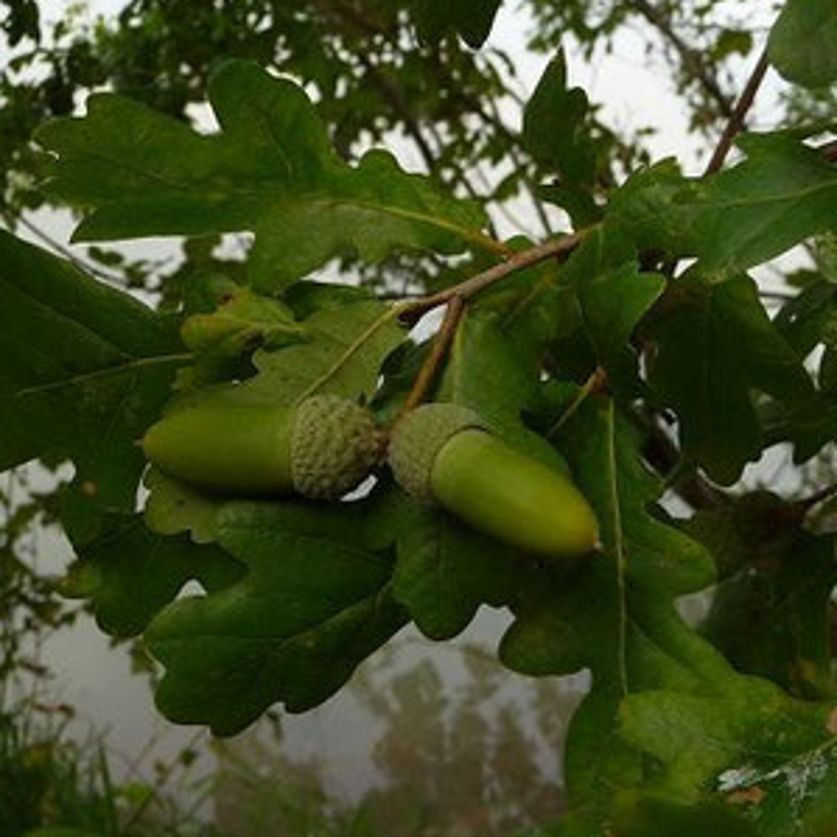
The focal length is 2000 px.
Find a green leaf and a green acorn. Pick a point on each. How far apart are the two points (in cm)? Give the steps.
Green leaf: pixel (250, 180), depth ≈ 30.8 cm
Green acorn: pixel (270, 446), depth ≈ 27.2 cm
Offset in the image plane ≈ 4.1 cm
Depth offset = 30.8 − 27.2 = 3.6 cm
Straight-line distance = √(offset in the image plane² + depth offset²) = √(4.1² + 3.6²) = 5.5 cm
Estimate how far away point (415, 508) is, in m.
0.277
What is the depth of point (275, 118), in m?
0.308
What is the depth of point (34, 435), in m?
0.306
